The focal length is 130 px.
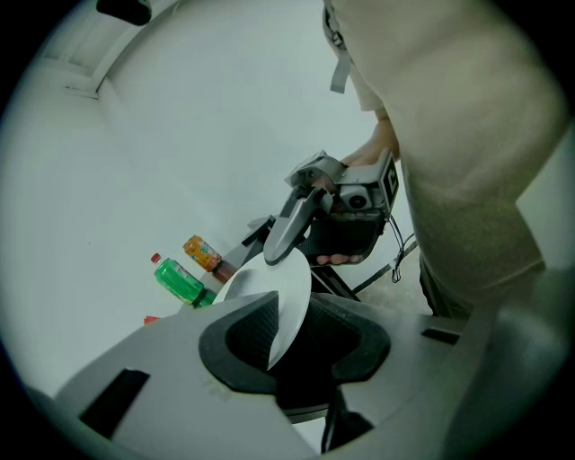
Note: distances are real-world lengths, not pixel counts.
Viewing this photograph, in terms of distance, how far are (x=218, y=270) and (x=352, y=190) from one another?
37.2cm

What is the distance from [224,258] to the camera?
1.305 ft

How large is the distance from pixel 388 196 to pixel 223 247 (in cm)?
77.8

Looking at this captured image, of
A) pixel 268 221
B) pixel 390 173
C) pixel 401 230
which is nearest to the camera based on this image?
pixel 390 173

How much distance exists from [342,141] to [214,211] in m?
0.76

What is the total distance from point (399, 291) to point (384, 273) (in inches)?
7.82

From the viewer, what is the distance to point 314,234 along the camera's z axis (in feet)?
0.60

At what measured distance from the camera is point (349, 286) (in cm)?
99.7

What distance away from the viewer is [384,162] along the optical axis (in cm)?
11.6

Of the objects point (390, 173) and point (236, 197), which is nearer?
point (390, 173)

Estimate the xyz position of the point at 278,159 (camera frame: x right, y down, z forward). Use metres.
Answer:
(-0.049, -0.338, 0.609)

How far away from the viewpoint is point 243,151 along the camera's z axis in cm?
57.8

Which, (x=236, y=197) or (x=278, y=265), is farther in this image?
(x=236, y=197)

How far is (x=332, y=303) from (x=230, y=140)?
738 mm

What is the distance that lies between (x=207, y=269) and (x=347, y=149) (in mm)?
803

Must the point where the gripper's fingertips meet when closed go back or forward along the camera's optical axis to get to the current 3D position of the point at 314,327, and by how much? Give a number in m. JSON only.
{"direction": "back", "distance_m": 0.021}

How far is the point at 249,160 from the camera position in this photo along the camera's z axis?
0.60 metres

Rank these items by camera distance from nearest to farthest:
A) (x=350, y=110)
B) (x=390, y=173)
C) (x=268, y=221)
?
(x=390, y=173) < (x=268, y=221) < (x=350, y=110)

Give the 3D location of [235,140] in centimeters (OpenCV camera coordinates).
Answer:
(-25.4, -42.5, 55.6)

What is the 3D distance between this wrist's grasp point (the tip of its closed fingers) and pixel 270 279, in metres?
0.03

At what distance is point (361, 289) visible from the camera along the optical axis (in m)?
1.01

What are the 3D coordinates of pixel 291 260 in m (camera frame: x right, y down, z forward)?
(0.002, 0.030, 0.125)

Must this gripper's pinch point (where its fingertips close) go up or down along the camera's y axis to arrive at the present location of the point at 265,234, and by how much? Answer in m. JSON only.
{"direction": "up", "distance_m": 0.042}

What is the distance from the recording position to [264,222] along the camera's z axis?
0.32m

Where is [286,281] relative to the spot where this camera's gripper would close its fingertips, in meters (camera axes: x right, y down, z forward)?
(-0.011, -0.006, 0.007)

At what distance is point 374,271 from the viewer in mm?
969
